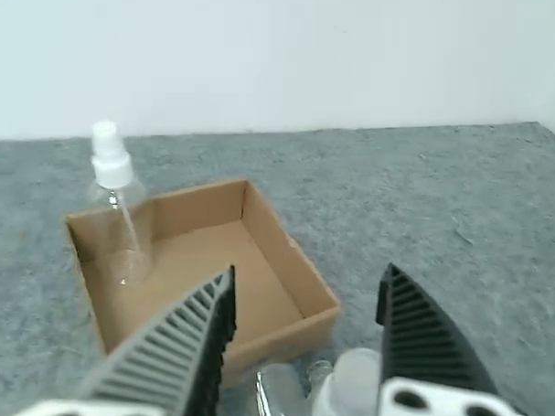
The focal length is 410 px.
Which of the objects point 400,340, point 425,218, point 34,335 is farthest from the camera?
point 425,218

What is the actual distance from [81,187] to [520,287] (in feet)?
1.697

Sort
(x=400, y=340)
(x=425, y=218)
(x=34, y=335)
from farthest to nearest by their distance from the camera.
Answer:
(x=425, y=218), (x=34, y=335), (x=400, y=340)

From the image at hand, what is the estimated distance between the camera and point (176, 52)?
53.0cm

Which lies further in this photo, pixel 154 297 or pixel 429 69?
pixel 429 69

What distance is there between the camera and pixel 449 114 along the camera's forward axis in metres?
0.741

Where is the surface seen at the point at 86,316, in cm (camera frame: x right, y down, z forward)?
(-16.7, 9.5, 36.3)

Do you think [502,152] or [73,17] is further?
[502,152]

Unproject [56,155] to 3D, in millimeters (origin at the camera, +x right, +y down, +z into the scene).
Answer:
(-265, -62, 500)

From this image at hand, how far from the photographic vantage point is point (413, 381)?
7.5cm

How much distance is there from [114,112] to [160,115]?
59mm

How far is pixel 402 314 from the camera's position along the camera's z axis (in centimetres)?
10.0

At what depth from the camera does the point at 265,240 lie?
434 mm

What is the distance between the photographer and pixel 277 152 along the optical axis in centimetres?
56.9

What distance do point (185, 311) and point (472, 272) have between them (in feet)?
1.478

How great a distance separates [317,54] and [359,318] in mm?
375

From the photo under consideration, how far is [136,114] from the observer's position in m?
0.572

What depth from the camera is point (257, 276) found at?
1.377ft

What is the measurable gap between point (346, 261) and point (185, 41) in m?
0.337

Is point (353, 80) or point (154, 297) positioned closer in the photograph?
point (154, 297)

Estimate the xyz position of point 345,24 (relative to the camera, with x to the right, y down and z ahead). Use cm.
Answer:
(9.3, -25.2, 56.9)

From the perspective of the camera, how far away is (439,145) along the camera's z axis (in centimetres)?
64.1

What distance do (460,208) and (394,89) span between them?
0.769 feet
